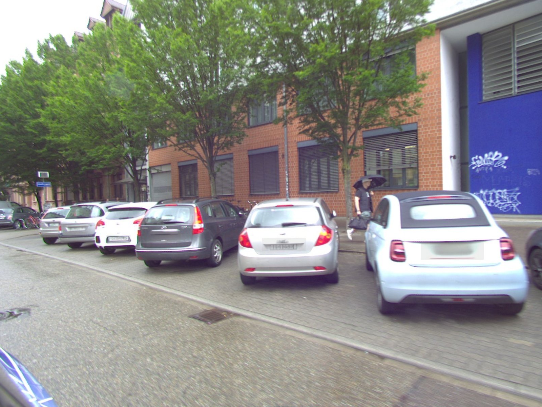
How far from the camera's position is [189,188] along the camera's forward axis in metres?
25.6

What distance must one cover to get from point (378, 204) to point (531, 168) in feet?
29.8

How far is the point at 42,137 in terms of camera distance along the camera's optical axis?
24393 mm

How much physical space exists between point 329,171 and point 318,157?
95 cm

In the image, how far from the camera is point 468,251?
3.71 metres

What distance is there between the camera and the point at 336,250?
563 cm

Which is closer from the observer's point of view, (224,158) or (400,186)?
(400,186)

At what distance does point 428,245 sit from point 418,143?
409 inches

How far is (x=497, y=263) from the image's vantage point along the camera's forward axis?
3.66m

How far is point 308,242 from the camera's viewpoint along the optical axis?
5321 millimetres

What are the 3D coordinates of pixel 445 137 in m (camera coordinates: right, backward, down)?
(6.64, -12.58, -2.43)

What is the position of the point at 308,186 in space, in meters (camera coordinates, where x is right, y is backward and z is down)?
(1.87, -16.61, -0.84)

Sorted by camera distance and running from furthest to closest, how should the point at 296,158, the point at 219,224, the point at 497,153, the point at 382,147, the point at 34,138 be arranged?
the point at 34,138 → the point at 296,158 → the point at 382,147 → the point at 497,153 → the point at 219,224

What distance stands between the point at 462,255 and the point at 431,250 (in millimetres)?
320

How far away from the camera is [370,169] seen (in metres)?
14.7

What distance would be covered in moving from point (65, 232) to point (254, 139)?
1047 cm

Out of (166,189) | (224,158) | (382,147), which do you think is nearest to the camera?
(382,147)

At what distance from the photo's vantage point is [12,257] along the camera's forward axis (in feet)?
36.4

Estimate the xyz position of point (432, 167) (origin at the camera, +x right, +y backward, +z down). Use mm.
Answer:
(6100, -12528, -1329)

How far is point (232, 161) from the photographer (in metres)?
20.4

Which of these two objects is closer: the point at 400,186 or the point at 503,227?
the point at 503,227

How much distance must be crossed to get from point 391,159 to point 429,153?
1.56 m

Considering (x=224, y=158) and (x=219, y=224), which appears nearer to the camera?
(x=219, y=224)
